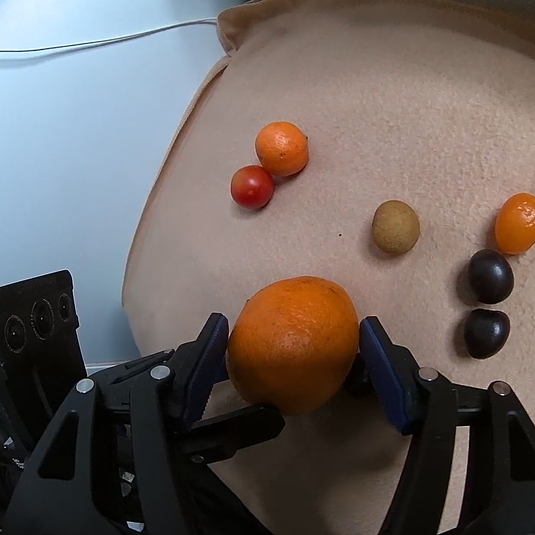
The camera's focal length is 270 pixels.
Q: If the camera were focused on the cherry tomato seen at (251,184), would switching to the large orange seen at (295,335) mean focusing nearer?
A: yes
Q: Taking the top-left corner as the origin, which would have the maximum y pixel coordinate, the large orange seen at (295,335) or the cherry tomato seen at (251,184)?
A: the large orange
